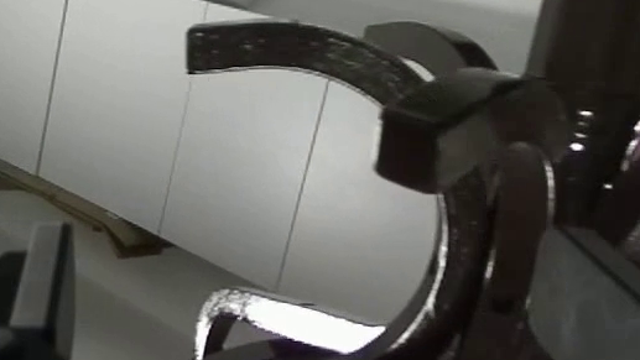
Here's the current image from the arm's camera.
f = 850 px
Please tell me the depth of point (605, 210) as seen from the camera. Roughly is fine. 0.32 meters
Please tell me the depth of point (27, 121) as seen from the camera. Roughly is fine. 2.84 meters
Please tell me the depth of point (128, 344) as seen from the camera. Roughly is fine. 2.39 meters
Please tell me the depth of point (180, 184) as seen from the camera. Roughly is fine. 2.53 meters
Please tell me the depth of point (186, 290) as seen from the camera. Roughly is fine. 2.66 meters
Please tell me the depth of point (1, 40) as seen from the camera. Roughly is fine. 2.89 meters
